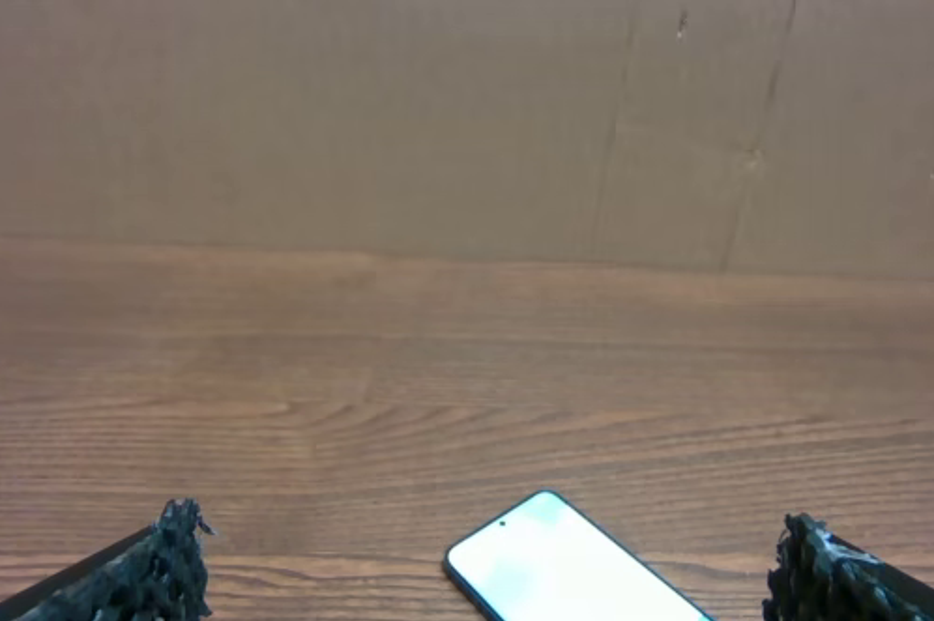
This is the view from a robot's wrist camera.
**Question:** pointing at the phone: required horizontal and vertical move
Answer in a sentence.
**Answer:** Move 4.0 centimetres to the right and 15.8 centimetres down to align with the phone.

**Question:** if the hand moves 20 centimetres straight ahead, does it still fall short of the phone
Reply YES or NO.
**Answer:** NO

